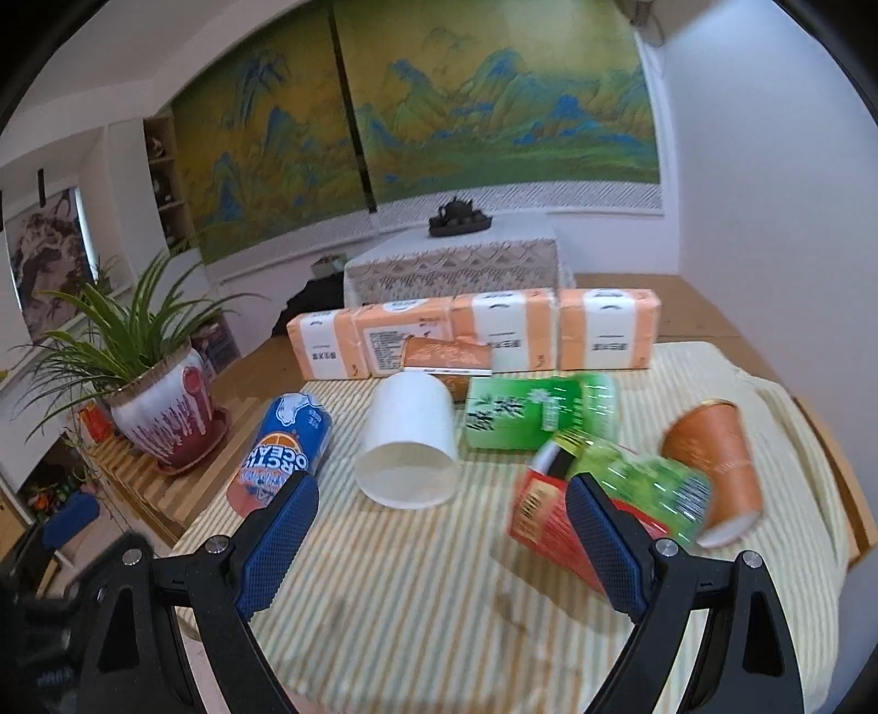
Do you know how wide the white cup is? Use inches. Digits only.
2.6

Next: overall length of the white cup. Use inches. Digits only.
4.4

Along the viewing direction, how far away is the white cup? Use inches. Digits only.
9.1

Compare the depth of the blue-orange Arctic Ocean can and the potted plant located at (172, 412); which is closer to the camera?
blue-orange Arctic Ocean can

